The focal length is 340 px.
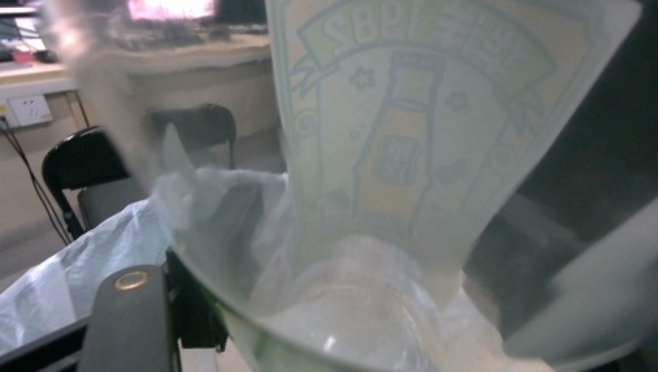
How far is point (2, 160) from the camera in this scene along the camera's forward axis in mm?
1171

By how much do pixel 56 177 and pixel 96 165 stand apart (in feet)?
0.277

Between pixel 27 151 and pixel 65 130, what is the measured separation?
132mm

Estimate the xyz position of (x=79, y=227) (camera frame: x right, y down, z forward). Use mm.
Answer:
(-659, 108, 883)

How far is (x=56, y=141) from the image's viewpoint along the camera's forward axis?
3.949 feet

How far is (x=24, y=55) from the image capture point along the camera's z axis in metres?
1.191

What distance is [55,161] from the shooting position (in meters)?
0.712

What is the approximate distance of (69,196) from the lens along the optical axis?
2.970 ft

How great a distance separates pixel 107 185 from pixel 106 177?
5.44 inches

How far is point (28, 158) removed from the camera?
3.842 feet

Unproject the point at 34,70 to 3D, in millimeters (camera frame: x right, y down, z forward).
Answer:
(-984, -388, 1118)

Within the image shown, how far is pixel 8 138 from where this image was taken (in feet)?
3.661

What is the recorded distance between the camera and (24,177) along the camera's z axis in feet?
4.039

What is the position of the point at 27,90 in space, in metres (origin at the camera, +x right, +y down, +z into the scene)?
(-0.973, -0.309, 1.078)

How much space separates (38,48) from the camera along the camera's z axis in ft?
4.032
